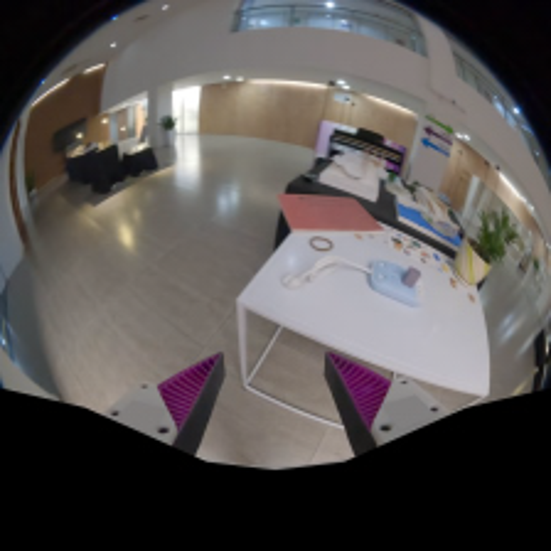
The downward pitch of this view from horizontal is 46 degrees.
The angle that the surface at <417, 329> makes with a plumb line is 90 degrees.
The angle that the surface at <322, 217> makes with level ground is 0 degrees.
